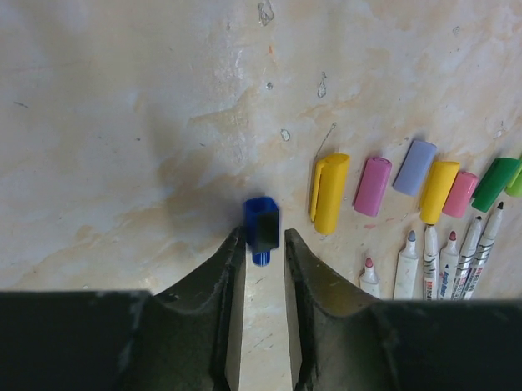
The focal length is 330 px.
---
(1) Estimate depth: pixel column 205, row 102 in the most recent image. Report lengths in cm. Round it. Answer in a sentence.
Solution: Its depth is about 12 cm.
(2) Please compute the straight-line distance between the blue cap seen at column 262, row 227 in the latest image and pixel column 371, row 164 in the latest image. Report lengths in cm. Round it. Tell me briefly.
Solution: Roughly 7 cm in a straight line.
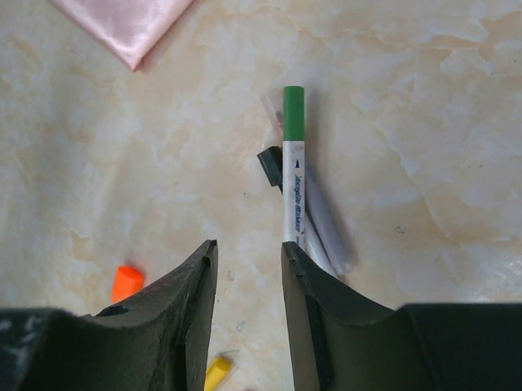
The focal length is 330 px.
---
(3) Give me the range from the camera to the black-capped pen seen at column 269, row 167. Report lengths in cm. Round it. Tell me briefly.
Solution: Depth: 20 cm.
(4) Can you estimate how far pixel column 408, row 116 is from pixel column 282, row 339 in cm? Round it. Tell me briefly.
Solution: Somewhere around 16 cm.
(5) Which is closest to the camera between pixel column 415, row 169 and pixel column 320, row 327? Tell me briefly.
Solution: Pixel column 320, row 327, I think.
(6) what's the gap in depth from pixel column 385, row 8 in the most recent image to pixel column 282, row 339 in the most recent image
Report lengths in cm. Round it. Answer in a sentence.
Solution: Pixel column 282, row 339 in the most recent image is 5 cm farther back.
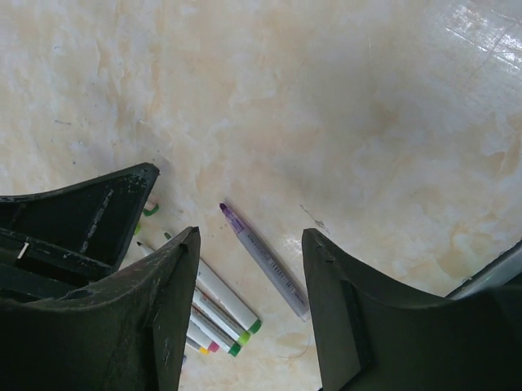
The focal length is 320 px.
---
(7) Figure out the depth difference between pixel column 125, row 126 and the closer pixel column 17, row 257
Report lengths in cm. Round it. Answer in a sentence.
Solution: It's 11 cm deeper.
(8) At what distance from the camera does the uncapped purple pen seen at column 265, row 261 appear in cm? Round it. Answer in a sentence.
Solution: The uncapped purple pen seen at column 265, row 261 sits about 24 cm away.
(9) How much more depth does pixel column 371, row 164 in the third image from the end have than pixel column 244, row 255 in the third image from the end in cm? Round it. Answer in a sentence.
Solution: The gap is 4 cm.
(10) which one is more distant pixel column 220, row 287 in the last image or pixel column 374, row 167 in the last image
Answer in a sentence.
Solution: I'd go with pixel column 220, row 287 in the last image.
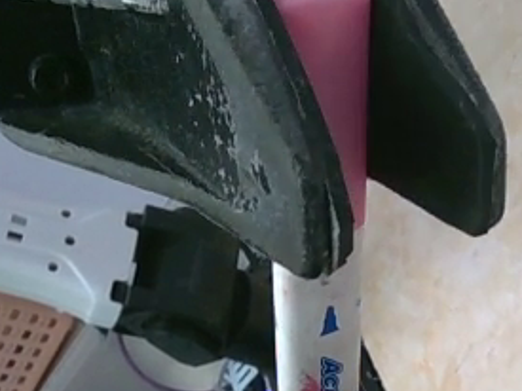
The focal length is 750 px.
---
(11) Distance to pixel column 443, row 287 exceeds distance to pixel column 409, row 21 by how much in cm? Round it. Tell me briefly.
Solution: Estimated 37 cm.
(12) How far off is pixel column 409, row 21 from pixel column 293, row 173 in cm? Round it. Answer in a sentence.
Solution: The distance is about 2 cm.
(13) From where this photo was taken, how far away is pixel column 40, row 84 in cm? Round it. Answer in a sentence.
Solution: The camera is 13 cm from pixel column 40, row 84.
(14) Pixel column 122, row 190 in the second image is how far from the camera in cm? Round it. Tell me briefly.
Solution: About 29 cm.
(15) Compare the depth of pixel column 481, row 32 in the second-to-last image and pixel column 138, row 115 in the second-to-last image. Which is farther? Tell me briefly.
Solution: pixel column 138, row 115 in the second-to-last image
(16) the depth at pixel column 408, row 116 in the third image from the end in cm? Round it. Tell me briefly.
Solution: 18 cm from the camera.
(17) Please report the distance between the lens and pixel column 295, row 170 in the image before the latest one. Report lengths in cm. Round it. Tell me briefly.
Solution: Around 21 cm.
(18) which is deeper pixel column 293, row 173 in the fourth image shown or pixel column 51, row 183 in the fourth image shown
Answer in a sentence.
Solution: It would be pixel column 51, row 183 in the fourth image shown.
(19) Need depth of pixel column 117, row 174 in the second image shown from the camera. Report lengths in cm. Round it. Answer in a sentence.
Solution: I'd estimate 29 cm.
